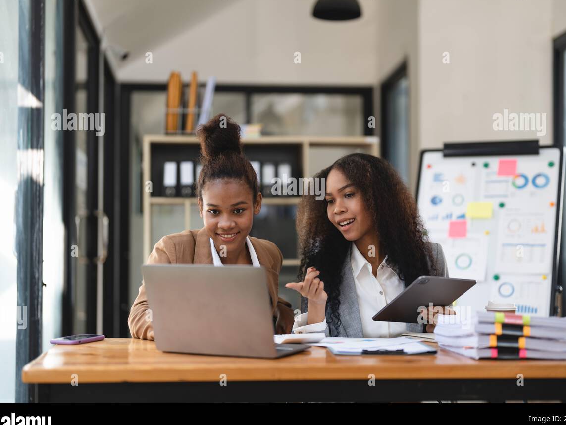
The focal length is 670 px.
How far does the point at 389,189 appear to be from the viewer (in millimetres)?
2293

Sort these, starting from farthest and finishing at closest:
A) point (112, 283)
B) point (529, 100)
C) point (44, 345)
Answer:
point (112, 283) → point (529, 100) → point (44, 345)

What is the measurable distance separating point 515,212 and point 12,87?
2279 mm

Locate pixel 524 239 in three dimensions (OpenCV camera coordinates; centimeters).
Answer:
(116, 13, 316)

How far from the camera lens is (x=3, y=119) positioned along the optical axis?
2.28 m

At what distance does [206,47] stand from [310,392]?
14.6 ft

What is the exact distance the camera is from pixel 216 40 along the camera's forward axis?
544cm

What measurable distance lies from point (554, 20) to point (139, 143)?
10.6 ft

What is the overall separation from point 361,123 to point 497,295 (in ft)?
8.84

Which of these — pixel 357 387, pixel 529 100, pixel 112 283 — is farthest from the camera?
pixel 112 283

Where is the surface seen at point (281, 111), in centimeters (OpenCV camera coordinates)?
(-1, -83, 552)

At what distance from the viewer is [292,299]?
15.5ft

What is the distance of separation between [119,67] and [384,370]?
4.49 m

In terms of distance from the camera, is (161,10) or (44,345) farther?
(161,10)

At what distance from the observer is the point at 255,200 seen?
84.4 inches

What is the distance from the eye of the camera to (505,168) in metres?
3.24

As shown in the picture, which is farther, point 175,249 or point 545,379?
point 175,249

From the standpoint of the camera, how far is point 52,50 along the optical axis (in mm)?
3191

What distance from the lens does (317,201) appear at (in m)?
2.32

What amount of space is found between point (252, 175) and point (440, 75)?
7.96 feet

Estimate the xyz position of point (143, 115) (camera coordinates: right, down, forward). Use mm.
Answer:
(-1144, -795, 5490)

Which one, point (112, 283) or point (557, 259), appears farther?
point (112, 283)

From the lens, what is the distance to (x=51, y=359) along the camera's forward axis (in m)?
1.51
